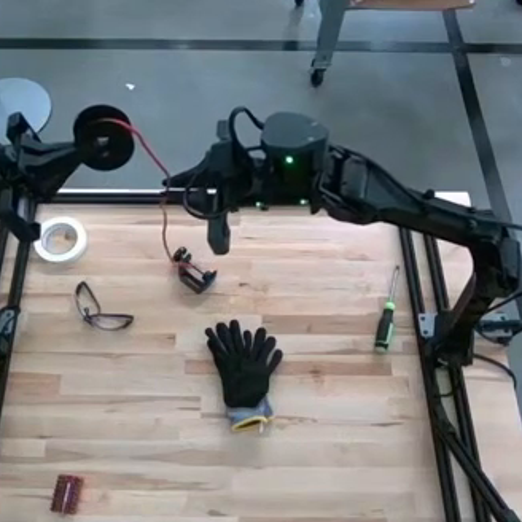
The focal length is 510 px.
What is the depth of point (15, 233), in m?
0.526
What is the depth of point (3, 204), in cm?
50.4
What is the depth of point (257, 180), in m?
0.652
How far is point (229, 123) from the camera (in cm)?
69.0
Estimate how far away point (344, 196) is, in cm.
61.7
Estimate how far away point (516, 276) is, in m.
0.677
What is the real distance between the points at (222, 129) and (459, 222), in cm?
32.7
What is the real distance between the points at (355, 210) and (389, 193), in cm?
5.0
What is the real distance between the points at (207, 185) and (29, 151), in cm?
25.0
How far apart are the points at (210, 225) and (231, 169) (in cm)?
7.7
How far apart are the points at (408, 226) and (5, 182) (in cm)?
49.4
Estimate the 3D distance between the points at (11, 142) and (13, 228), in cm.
14.8
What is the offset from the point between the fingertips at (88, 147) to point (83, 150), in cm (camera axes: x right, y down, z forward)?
-0.4, 0.5, -0.4
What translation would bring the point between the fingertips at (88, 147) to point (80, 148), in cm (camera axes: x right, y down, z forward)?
-0.7, 0.4, -0.7
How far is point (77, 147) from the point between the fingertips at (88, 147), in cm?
1.3
